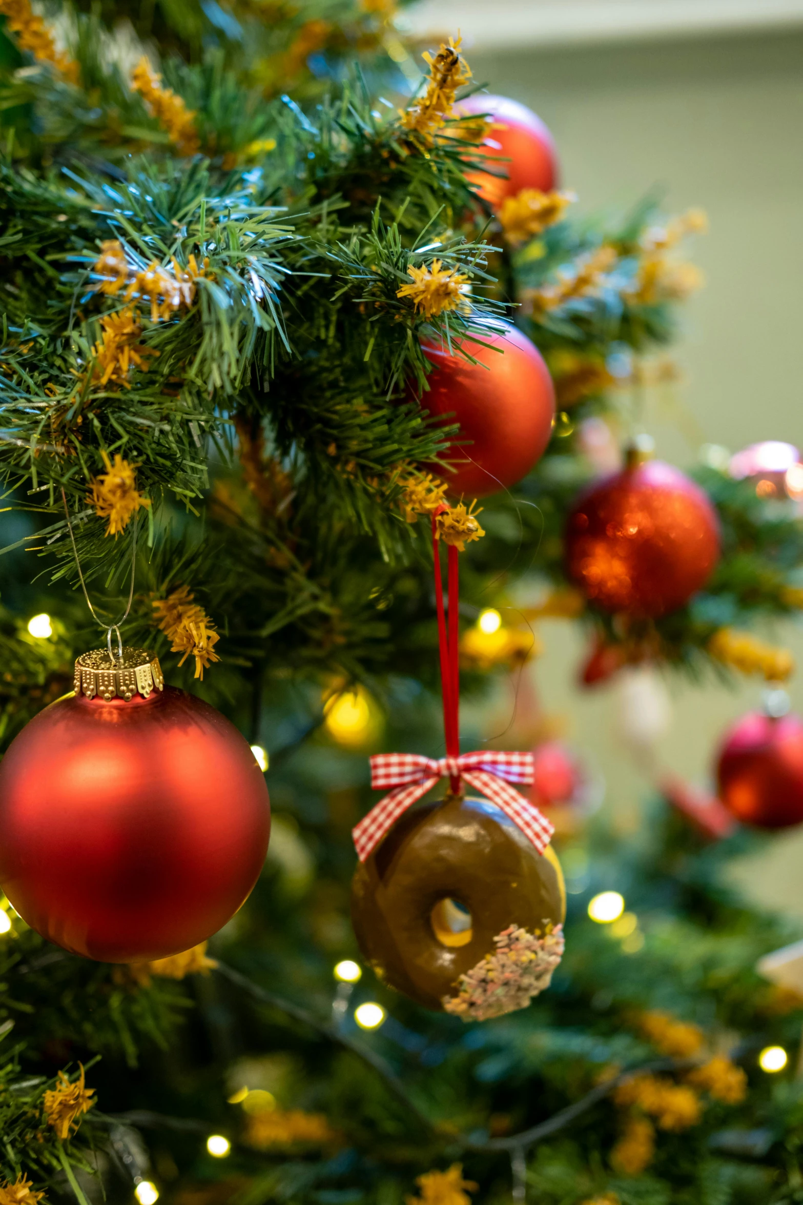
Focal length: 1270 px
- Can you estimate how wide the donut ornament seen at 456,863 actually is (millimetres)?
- approx. 60 millimetres
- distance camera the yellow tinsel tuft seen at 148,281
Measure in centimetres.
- approx. 30.7 centimetres
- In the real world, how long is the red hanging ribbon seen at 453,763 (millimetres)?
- approx. 90 millimetres
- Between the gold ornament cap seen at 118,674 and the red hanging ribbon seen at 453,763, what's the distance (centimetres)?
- approx. 11.0 centimetres
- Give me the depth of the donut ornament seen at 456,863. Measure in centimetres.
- approx. 37.6 centimetres
